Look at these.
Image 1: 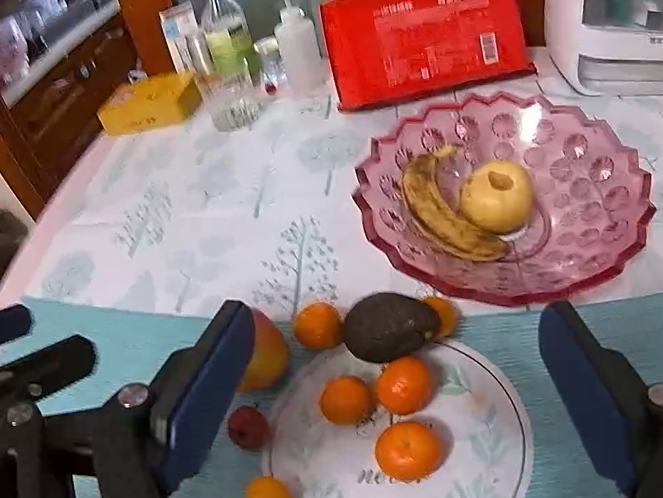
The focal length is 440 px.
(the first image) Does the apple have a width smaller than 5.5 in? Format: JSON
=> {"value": true}
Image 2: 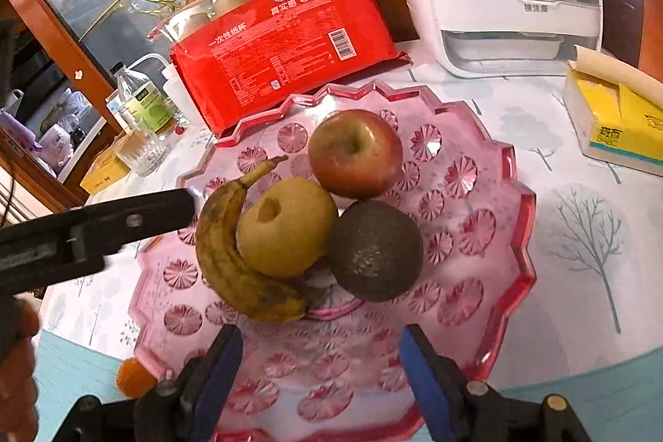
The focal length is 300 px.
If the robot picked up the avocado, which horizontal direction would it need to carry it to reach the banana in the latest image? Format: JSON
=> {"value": "left"}
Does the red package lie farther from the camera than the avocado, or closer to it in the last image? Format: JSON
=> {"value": "farther"}
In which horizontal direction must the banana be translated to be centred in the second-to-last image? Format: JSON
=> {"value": "left"}
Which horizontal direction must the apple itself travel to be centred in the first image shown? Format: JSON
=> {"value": "left"}
